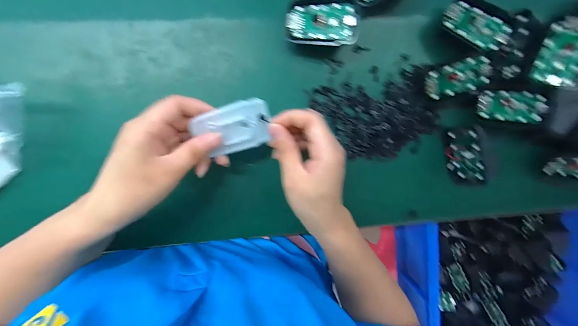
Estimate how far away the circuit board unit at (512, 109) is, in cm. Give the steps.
Edges: (476, 102), (548, 109)
True size ≈ 8.2 cm
Size in the image = √((548 − 476)² + (109 − 102)²) = 72 px
Focal length ≈ 250 px
Distance = focal length × true size / size in the image = 250 × 8.2 / 72 = 28.5 cm
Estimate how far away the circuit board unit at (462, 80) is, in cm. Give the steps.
Edges: (424, 84), (493, 69)
True size ≈ 7.6 cm
Size in the image = √((493 − 424)² + (84 − 69)²) = 71 px
Distance = focal length × true size / size in the image = 250 × 7.6 / 71 = 26.8 cm
